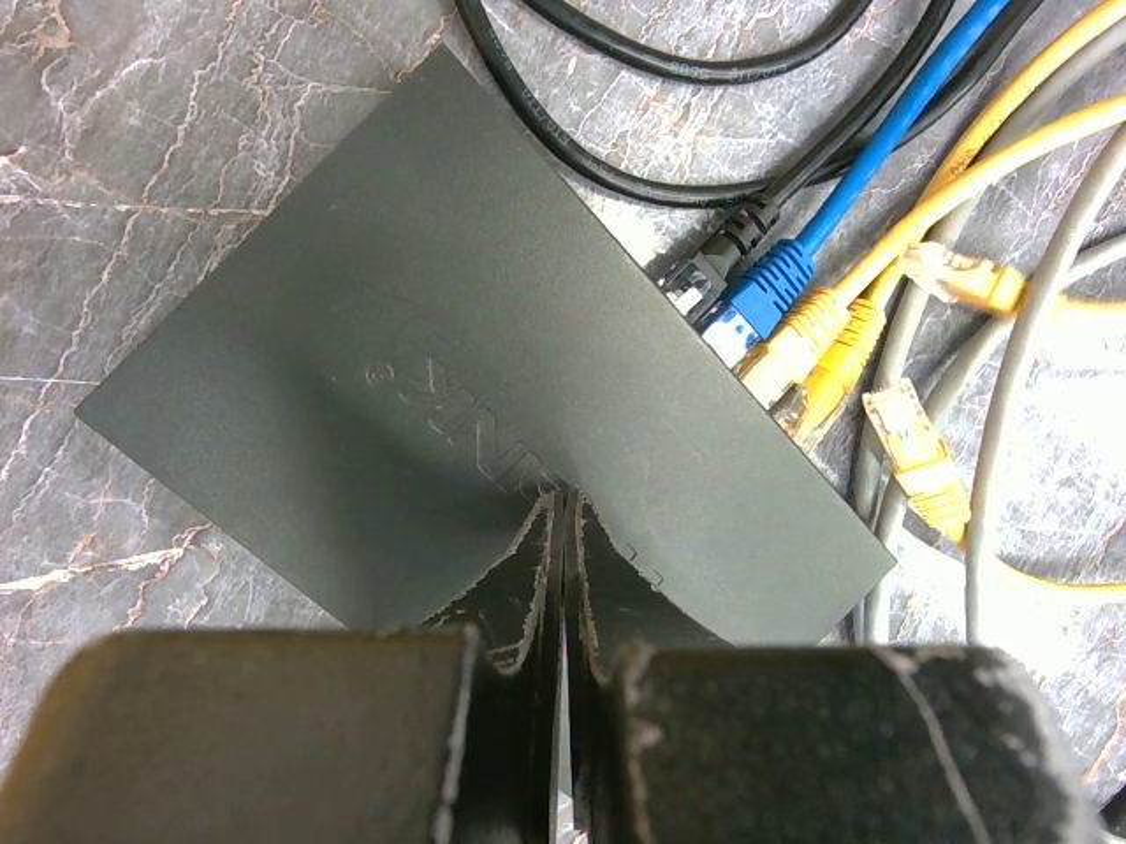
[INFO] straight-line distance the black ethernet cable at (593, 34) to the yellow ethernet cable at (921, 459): 13 centimetres.
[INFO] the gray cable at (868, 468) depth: 19 centimetres.
